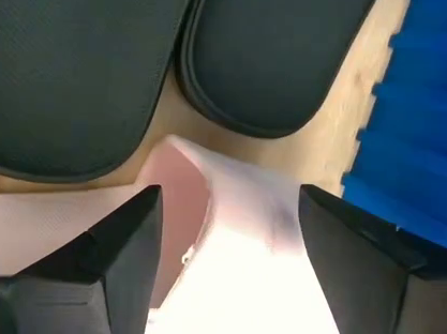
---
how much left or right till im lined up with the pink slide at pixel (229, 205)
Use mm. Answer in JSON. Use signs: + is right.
{"right_mm": -4}
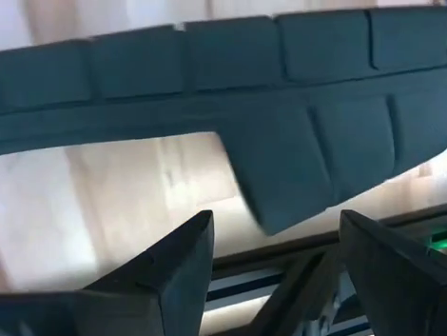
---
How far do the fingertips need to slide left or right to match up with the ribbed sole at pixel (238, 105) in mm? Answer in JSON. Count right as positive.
{"right_mm": -15}
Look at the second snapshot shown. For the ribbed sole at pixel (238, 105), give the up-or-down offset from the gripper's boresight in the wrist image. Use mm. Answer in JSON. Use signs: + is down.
{"down_mm": -43}
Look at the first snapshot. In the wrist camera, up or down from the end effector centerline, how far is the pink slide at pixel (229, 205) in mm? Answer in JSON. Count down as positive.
{"down_mm": 1}
